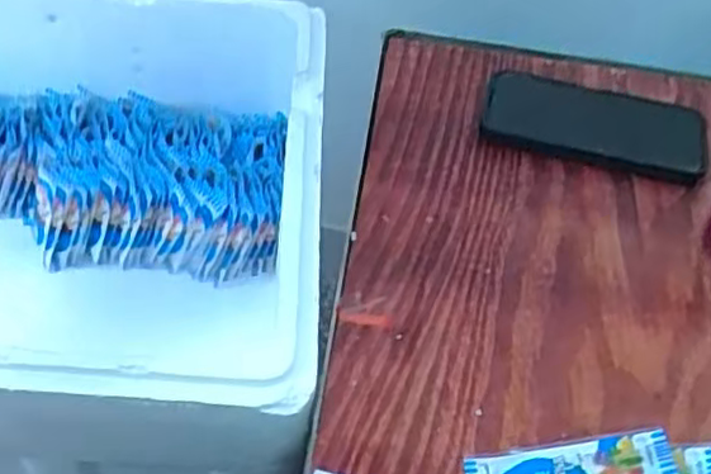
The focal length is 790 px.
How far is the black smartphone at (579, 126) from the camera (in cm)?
61.8
